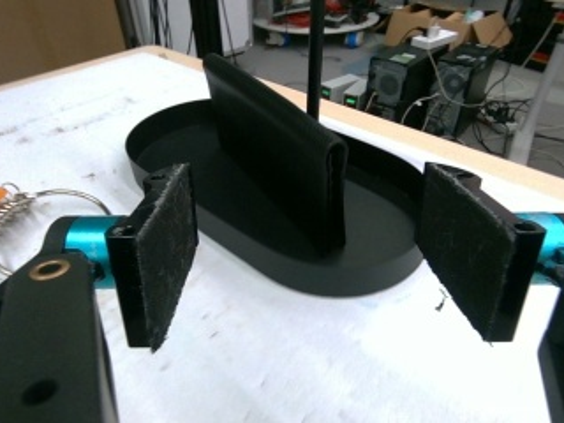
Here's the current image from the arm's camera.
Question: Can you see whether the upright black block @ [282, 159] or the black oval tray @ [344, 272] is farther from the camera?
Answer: The upright black block.

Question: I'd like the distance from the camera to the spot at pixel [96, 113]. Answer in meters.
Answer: 0.472 metres.

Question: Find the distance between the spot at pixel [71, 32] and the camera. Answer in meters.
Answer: 1.754 metres.

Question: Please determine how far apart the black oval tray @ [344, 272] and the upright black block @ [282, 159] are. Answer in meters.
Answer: 0.092 metres.

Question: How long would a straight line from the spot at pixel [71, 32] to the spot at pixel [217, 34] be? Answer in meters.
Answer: 0.781 metres.

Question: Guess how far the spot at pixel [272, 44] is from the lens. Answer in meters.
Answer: 3.074 metres.

